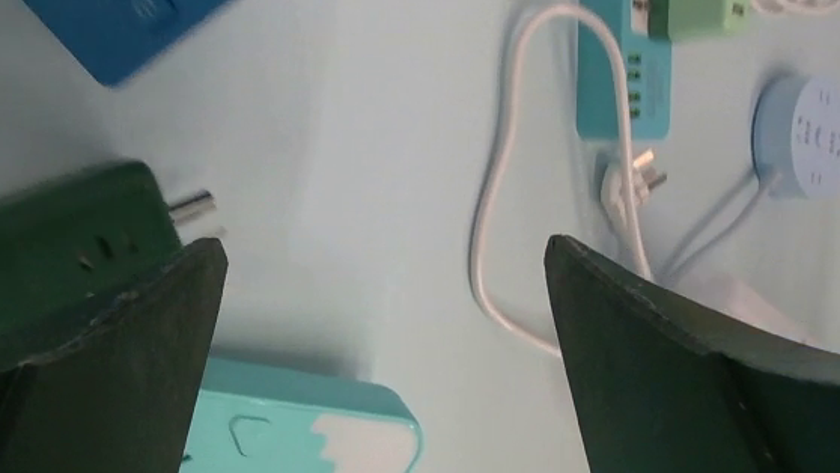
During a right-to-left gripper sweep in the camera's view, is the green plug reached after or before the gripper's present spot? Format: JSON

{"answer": "after"}

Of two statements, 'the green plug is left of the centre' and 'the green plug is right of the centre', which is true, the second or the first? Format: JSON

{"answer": "the first"}

